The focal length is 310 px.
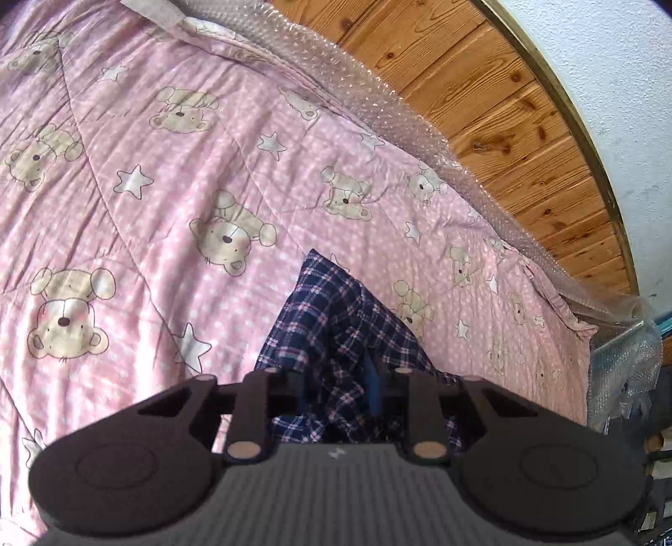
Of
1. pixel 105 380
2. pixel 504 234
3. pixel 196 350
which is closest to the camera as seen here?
pixel 105 380

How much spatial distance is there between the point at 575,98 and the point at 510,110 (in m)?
0.093

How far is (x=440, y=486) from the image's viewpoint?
48 mm

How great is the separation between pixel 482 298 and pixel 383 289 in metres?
0.179

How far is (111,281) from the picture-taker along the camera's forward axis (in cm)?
14.7

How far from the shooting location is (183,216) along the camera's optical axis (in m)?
0.184

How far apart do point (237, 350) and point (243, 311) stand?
0.085ft

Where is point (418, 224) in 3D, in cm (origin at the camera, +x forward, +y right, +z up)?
(33.2, 8.9, 6.9)

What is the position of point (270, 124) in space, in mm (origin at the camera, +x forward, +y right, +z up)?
(250, -60, 146)

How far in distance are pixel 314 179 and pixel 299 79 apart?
0.114m

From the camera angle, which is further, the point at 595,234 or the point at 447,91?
the point at 595,234

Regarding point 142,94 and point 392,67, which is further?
point 392,67

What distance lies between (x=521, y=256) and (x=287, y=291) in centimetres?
43.0

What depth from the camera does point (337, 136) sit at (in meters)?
0.292

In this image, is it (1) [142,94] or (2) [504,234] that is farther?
(2) [504,234]

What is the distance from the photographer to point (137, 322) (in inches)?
5.89

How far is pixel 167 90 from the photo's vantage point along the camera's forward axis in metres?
0.197

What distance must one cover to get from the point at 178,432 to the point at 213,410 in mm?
22

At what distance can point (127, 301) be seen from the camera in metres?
0.149

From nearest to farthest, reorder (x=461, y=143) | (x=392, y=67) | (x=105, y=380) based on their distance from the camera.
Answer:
(x=105, y=380) < (x=392, y=67) < (x=461, y=143)

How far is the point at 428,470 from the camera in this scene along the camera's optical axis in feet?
0.174

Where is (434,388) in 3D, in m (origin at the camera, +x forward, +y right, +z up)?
(0.088, 0.029, -0.030)

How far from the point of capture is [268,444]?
62mm
